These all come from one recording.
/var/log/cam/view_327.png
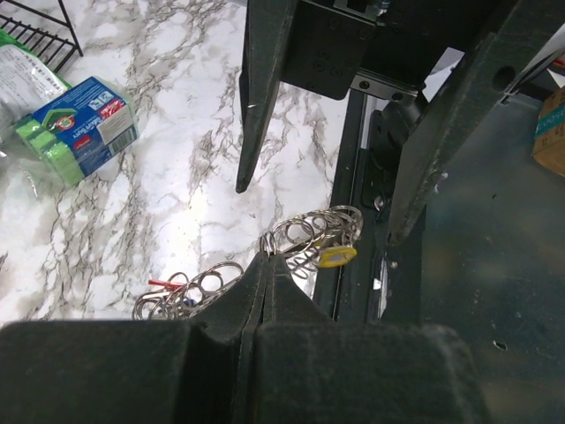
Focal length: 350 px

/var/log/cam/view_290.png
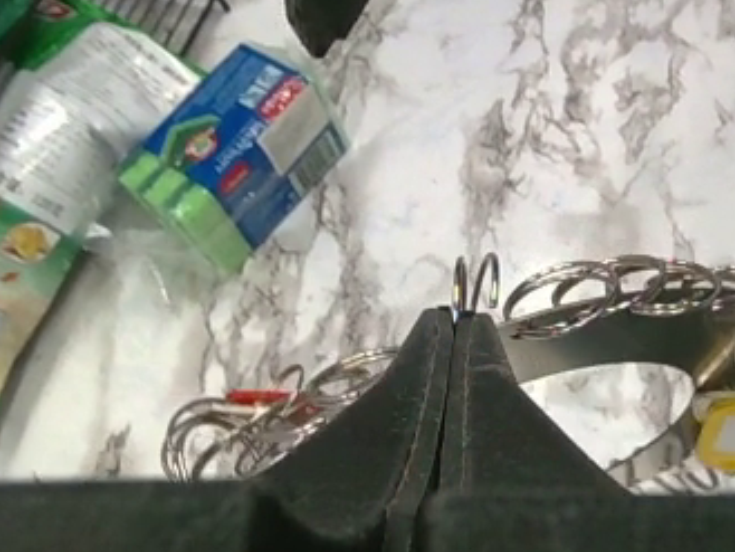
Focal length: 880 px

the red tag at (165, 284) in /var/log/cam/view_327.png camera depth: 0.434 metres.
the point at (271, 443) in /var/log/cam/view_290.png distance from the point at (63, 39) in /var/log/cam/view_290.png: 0.272 metres.
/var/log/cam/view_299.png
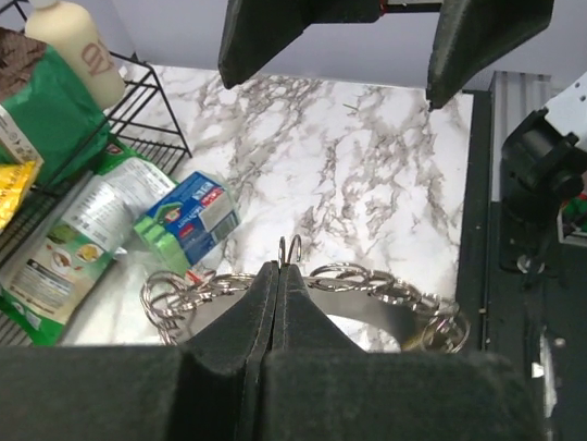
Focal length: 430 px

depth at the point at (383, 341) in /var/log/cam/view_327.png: 0.032 metres.
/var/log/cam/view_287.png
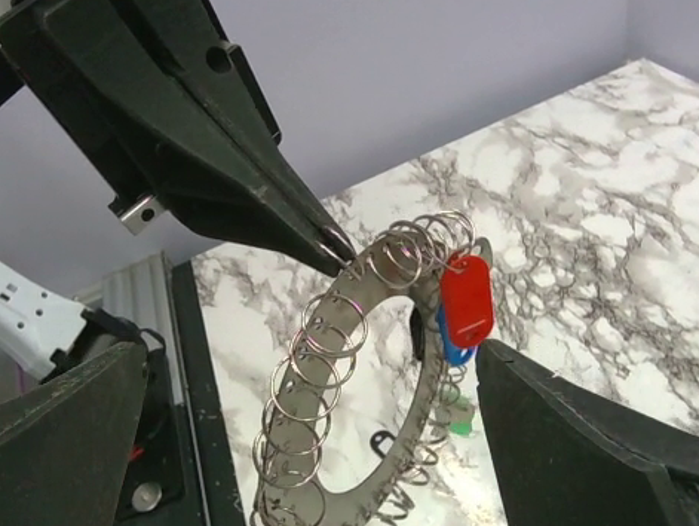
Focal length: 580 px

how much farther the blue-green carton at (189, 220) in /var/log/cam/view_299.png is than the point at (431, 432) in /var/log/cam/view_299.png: 0.503 metres.
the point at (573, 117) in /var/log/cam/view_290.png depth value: 0.558 metres.
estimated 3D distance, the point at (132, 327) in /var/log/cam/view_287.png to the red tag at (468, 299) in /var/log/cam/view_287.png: 0.421 metres.
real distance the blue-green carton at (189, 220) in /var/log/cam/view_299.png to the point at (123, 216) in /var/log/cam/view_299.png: 0.086 metres.
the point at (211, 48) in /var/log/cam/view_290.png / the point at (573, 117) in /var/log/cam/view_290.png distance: 0.276 metres.
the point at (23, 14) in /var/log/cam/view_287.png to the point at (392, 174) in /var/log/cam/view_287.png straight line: 0.661 metres.
